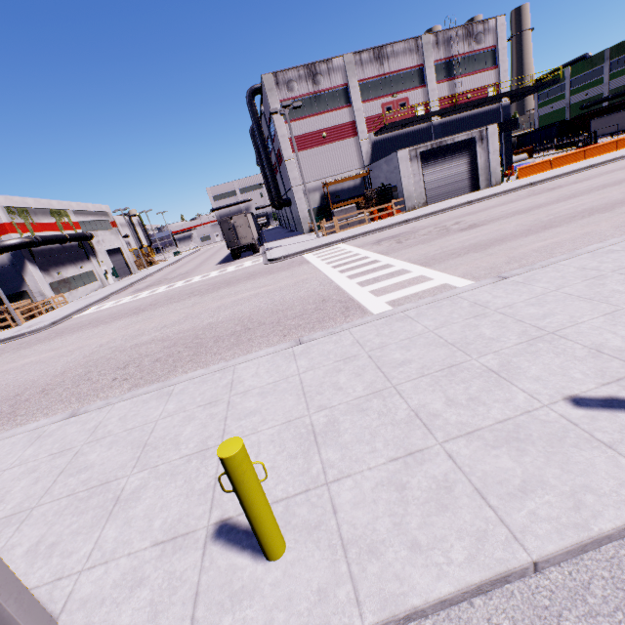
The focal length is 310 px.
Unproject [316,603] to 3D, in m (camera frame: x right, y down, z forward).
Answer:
(0.03, 2.20, 2.37)

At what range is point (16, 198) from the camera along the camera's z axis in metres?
30.3

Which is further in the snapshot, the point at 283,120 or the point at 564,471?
the point at 283,120

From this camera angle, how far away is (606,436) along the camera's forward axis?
300 cm

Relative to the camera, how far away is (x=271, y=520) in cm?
267

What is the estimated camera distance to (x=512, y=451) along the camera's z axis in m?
3.11

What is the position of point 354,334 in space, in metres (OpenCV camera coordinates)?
(0.90, 0.47, 6.65)

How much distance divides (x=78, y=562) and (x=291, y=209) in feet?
132

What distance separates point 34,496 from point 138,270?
194ft

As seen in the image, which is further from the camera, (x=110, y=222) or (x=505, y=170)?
(x=110, y=222)

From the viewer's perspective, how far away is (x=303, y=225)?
110 ft

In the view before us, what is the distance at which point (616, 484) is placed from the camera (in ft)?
8.45

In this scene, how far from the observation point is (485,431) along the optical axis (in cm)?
343

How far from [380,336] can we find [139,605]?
499 cm

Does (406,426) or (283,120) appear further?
(283,120)

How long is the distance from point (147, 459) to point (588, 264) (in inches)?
366

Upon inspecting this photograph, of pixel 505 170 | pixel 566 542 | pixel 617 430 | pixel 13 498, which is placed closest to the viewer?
pixel 566 542

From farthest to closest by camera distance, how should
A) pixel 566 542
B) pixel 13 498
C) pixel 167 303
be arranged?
pixel 167 303 → pixel 13 498 → pixel 566 542

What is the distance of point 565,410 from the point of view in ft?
11.1

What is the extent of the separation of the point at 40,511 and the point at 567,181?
94.8ft

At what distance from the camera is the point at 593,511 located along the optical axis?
245cm

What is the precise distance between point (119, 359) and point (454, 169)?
28.5 metres

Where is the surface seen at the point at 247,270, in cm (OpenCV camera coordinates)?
(-455, -298, 2189)
